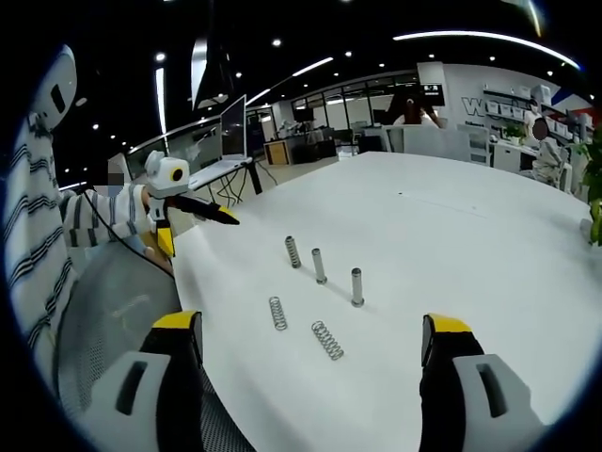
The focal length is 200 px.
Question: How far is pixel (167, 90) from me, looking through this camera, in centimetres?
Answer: 285.5 centimetres

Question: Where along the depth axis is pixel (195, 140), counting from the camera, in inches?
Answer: 189.9 inches

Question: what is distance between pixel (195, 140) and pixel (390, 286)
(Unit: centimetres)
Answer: 637.7 centimetres

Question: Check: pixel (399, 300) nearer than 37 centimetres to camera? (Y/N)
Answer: Y

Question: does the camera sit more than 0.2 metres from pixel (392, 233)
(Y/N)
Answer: Y

